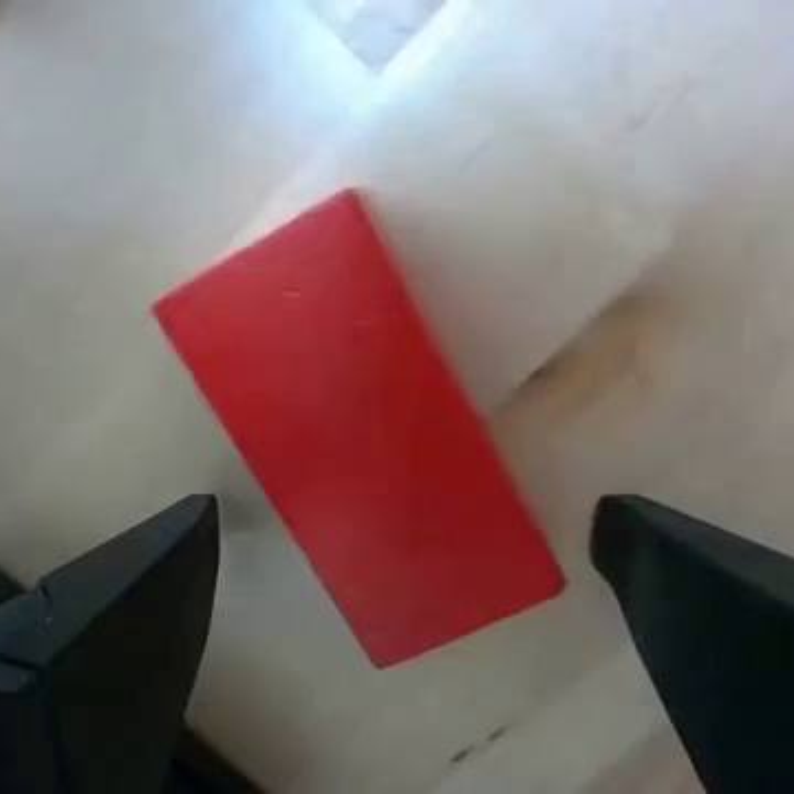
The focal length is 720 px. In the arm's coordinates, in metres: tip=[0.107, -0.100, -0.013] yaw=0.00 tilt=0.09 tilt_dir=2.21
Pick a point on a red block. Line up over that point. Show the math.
Red block: at (358, 424)
Spot straight below the gripper: (407, 528)
Gap right in the picture ~ -0.007 m
Gap up in the picture ~ 0.022 m
Picture right, in the arm's axes = (cos(yaw), sin(yaw)) = (cos(0.00), sin(0.00)) = (1.000, 0.000)
Picture up, in the arm's axes = (-sin(yaw), cos(yaw)) = (0.000, 1.000)
Move = gap right * picture right + gap up * picture up = -0.007 * (1.000, 0.000) + 0.022 * (0.000, 1.000) = (-0.007, 0.022) m
New position = tip + move = (0.107, -0.100) + (-0.007, 0.022) = (0.100, -0.078) m
Distance to move = sqrt((-0.007)**2 + 0.022**2) = 0.023 m
Lined up to begin with (within 0.02 m)? 0.023 >= 0.02, so no
